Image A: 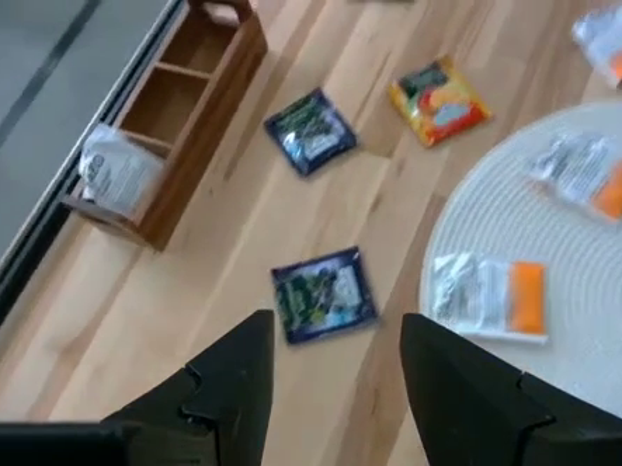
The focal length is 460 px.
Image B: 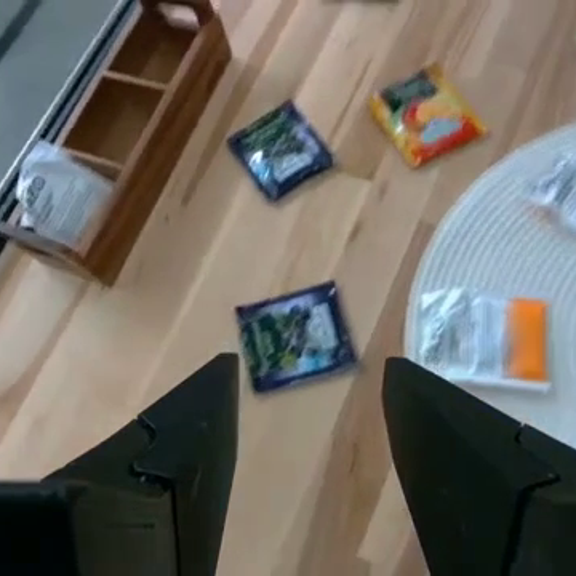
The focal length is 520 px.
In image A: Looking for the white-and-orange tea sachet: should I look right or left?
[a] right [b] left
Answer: a
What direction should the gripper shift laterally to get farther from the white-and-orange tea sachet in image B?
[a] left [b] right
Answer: a
